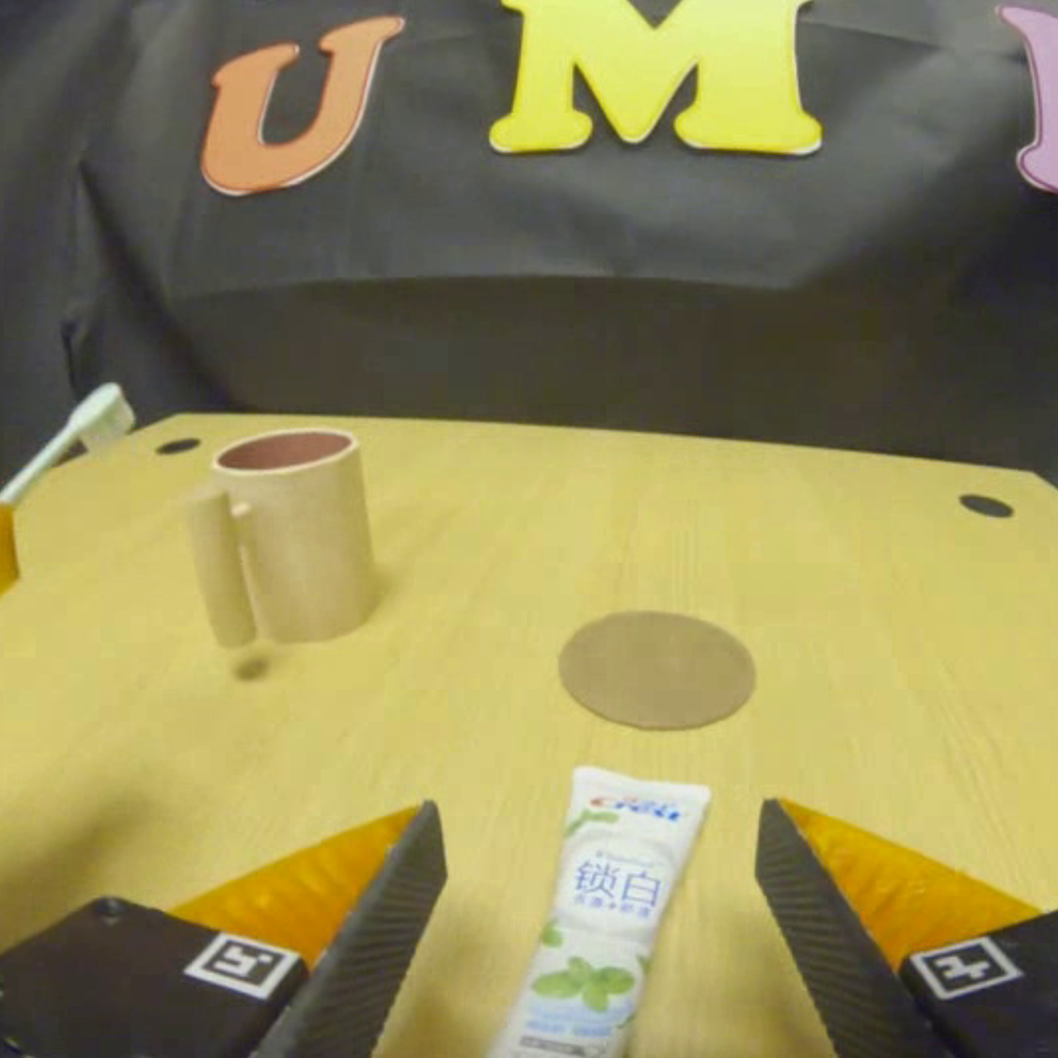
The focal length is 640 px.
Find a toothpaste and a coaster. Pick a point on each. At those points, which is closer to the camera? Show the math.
Toothpaste: pixel (591, 971), depth ≈ 12.4 cm
Coaster: pixel (656, 668), depth ≈ 29.0 cm
Comparison: 12.4 < 29.0
Closer to the camera: toothpaste
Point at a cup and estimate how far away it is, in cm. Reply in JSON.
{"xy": [300, 531], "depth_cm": 26.4}
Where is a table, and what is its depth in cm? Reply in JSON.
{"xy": [1041, 692], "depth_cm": 26.7}
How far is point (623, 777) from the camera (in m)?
0.222
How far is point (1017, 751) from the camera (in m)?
0.229
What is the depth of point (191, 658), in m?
0.263
